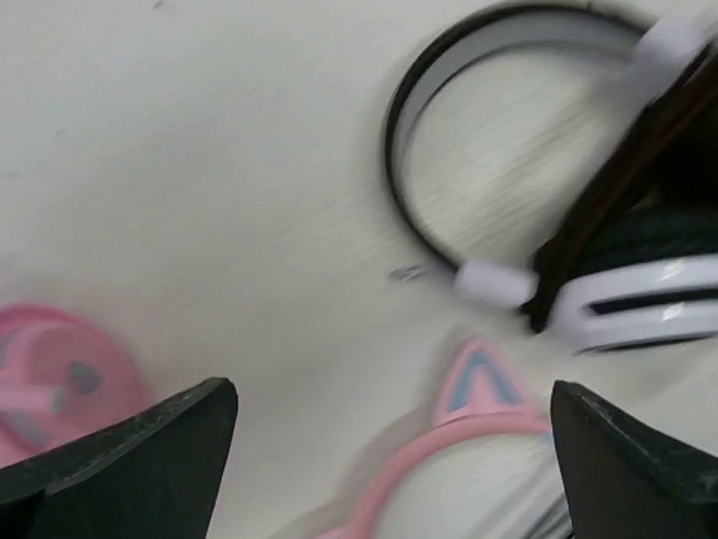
The gap from the gripper tips to the pink cat-ear headband located at (x=483, y=402) is around seven inches.
